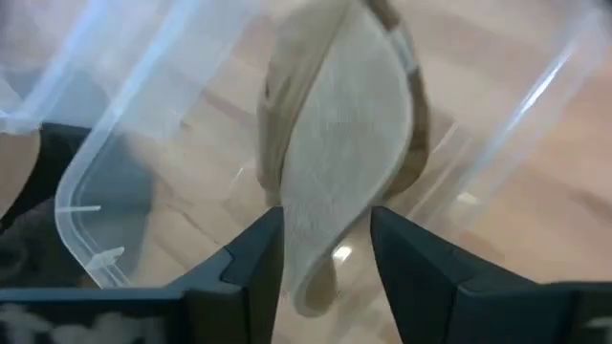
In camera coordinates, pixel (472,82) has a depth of 11 inches.
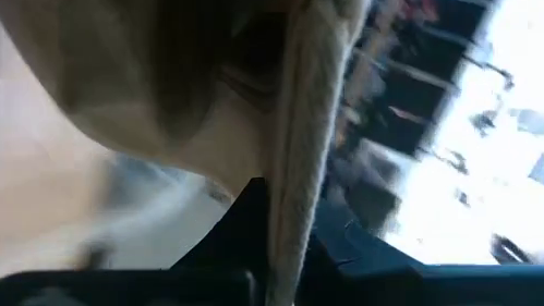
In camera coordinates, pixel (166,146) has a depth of 6 inches.
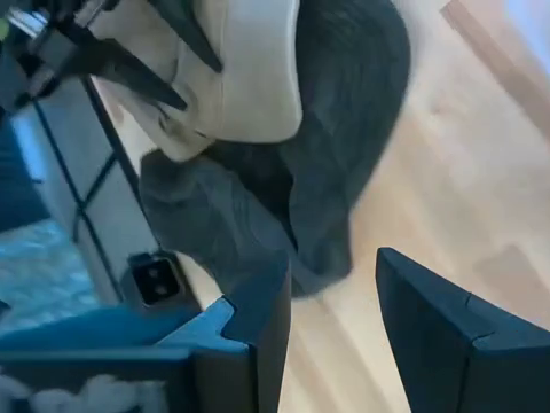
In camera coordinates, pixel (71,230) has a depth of 97 inches.
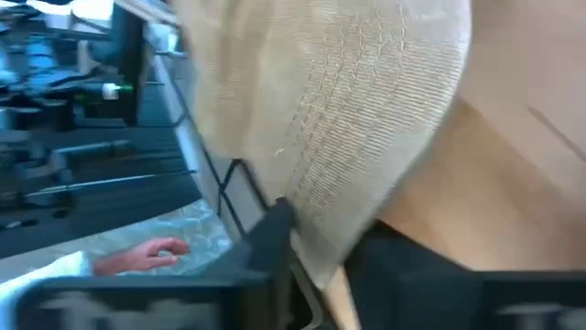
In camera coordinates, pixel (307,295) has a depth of 7 inches.
